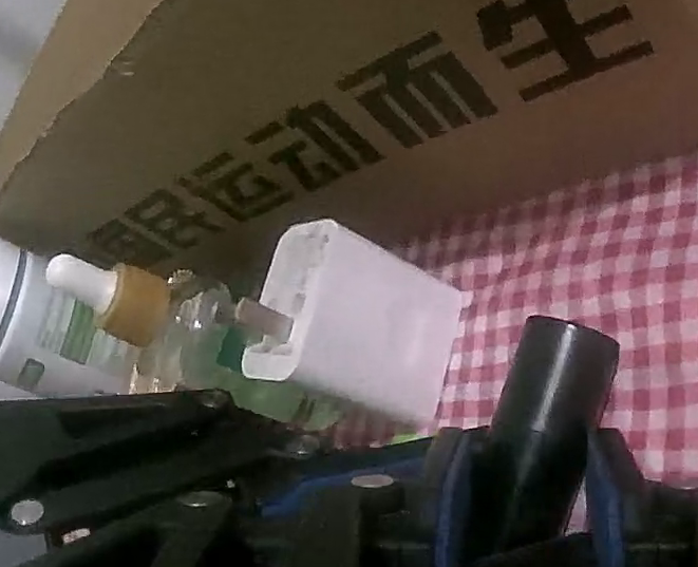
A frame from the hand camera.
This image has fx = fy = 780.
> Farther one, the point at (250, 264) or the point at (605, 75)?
point at (250, 264)
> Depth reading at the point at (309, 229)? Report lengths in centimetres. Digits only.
20.4
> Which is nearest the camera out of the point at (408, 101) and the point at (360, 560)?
point at (360, 560)
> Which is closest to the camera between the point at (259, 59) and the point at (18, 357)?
point at (259, 59)
